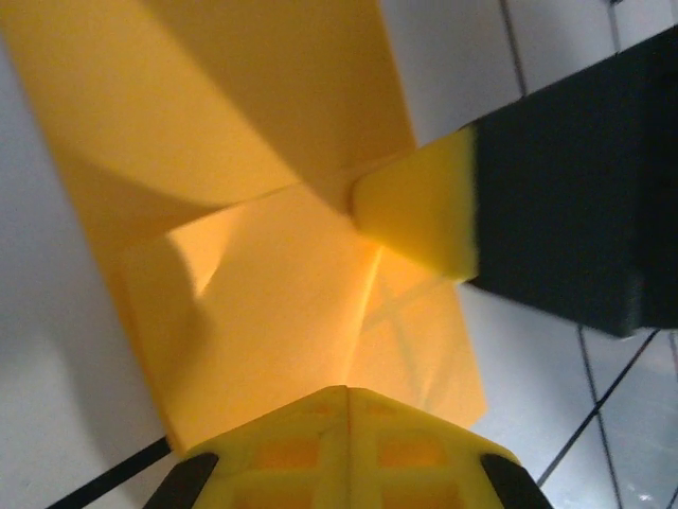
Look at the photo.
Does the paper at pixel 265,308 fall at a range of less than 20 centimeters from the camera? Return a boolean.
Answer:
true
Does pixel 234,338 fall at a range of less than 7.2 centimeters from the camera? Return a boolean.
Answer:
false
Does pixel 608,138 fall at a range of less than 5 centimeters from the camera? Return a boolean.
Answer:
false
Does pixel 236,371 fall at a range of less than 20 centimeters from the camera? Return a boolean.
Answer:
true
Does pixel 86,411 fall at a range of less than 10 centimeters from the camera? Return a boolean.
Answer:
true
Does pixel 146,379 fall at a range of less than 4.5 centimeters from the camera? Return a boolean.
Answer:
false
